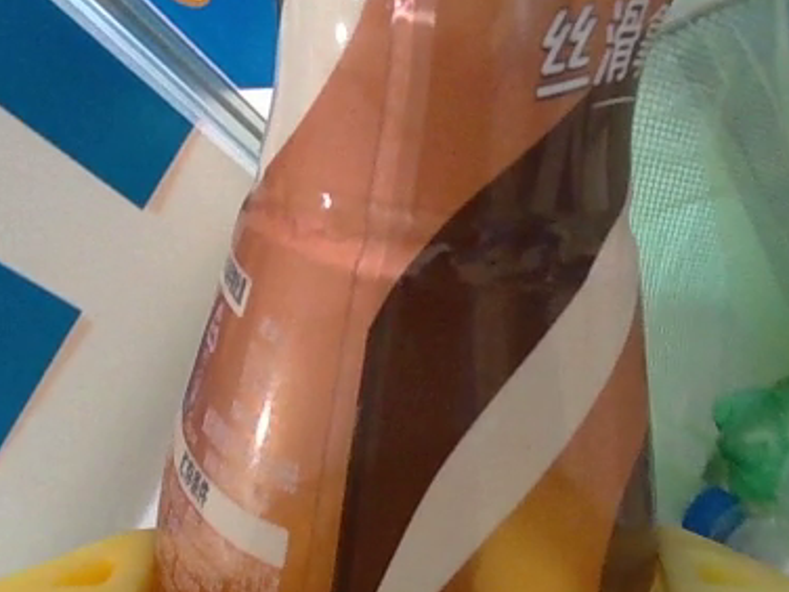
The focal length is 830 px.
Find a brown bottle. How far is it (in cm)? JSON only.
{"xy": [408, 561], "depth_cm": 6.6}
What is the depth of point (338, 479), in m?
0.07
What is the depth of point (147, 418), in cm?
80.5
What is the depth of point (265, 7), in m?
0.63
